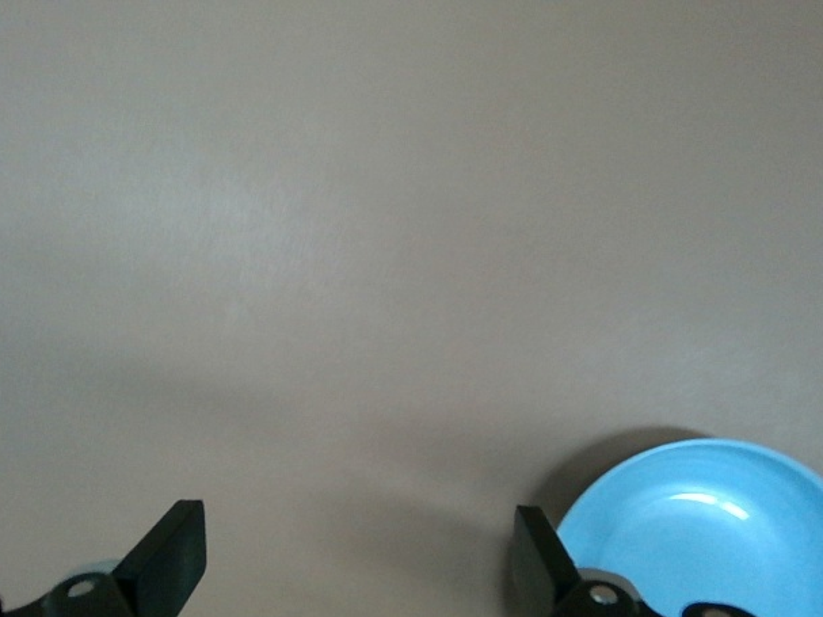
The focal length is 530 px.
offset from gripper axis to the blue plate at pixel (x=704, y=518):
right 8.0 in, then down 2.6 in
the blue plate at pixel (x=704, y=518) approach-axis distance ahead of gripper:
6.0 in
